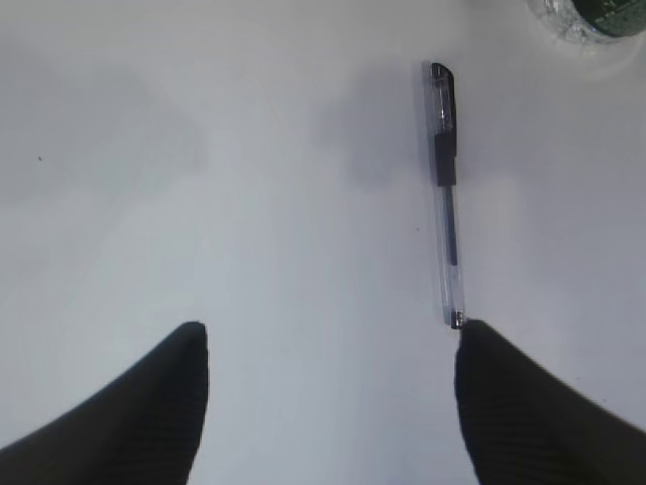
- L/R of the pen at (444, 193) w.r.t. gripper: right
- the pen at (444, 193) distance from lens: 28.6 centimeters
